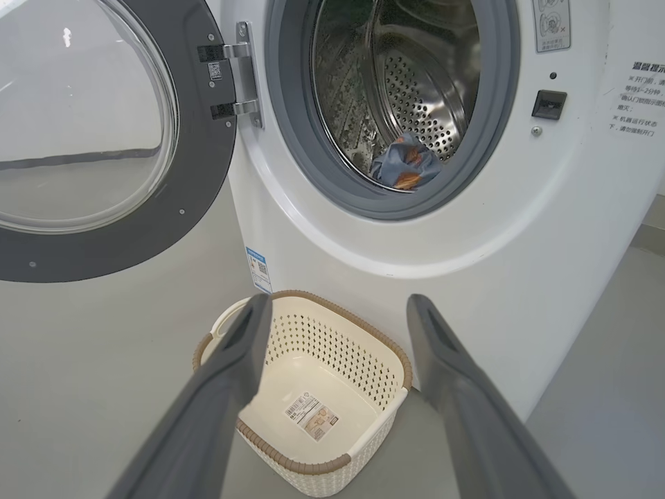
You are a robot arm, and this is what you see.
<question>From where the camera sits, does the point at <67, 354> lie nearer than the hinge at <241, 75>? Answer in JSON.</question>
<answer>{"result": false}</answer>
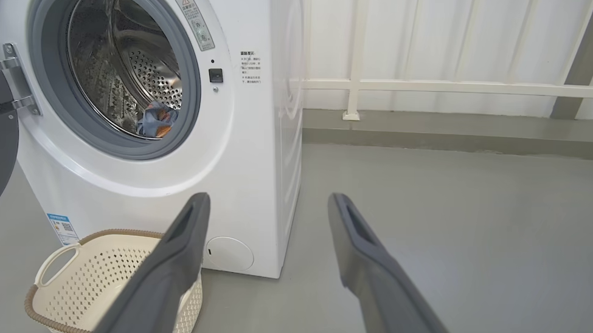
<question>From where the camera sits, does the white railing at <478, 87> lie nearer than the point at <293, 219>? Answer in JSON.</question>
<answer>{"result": false}</answer>
